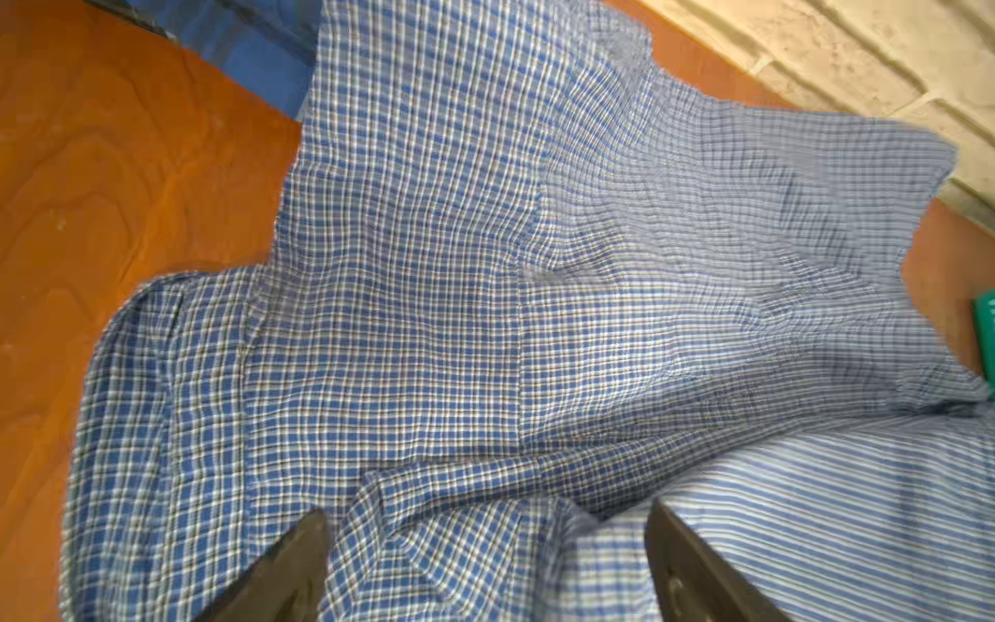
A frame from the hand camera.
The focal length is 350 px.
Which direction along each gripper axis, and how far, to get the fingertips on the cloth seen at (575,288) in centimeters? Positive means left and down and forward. [-5.6, -0.6, 14.3]
